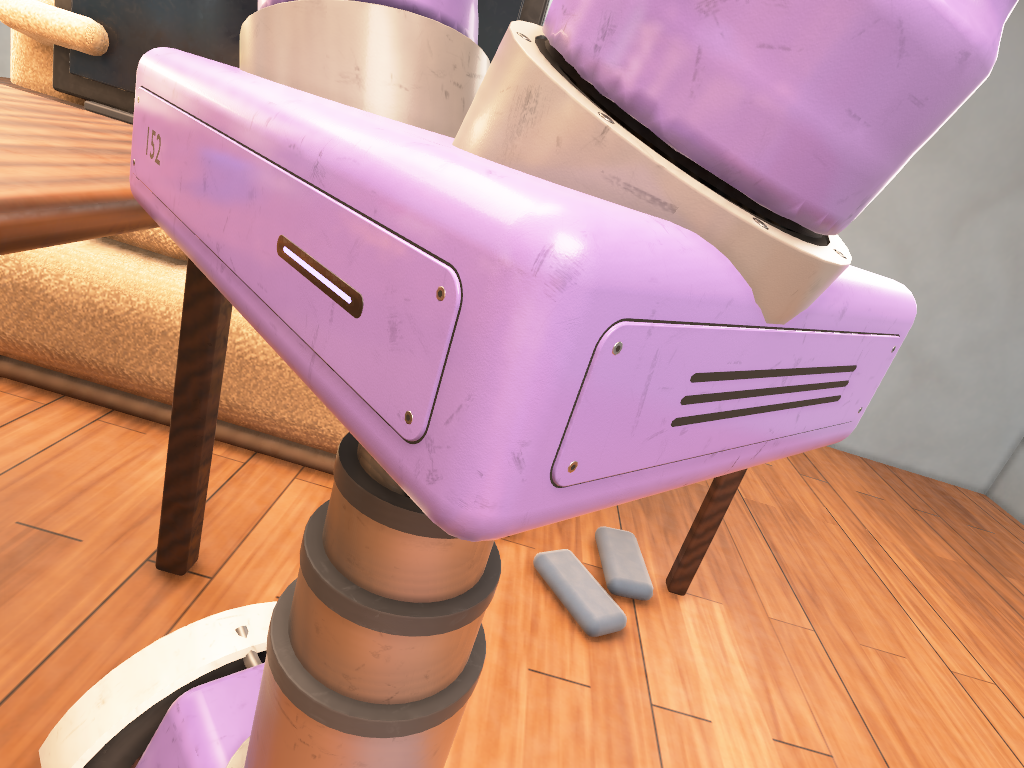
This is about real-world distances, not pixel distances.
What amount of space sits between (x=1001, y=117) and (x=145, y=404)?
3.39 meters

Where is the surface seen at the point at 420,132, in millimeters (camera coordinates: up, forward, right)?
(109, 268, -40)

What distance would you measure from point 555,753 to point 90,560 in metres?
0.93

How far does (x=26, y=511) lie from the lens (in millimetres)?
1233

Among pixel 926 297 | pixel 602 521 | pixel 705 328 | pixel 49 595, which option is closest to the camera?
pixel 705 328

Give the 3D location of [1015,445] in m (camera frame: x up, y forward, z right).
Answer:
(-0.308, 3.102, 2.524)

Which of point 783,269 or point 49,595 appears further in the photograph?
point 49,595

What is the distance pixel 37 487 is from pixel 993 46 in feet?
5.34

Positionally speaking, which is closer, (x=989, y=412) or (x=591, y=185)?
(x=591, y=185)

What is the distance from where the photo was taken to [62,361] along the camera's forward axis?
1.59 metres

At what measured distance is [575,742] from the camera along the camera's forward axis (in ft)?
3.65

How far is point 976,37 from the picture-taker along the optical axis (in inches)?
6.51

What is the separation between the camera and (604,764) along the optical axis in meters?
1.09

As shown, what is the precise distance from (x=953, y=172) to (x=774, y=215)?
3.22 meters

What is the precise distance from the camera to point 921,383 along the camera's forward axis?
302.6 centimetres

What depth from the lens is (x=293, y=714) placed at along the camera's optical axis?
41.5 cm

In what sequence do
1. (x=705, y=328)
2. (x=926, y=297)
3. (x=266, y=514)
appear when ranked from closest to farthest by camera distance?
1. (x=705, y=328)
2. (x=266, y=514)
3. (x=926, y=297)

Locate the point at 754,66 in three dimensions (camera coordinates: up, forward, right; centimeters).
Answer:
(8.5, 16.6, 6.5)

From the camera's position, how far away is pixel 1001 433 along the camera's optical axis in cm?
308.5

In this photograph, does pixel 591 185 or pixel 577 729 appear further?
pixel 577 729

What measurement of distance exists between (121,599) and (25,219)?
856 millimetres

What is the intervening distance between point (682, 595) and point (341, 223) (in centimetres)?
161.8

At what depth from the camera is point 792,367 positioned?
24.3 centimetres
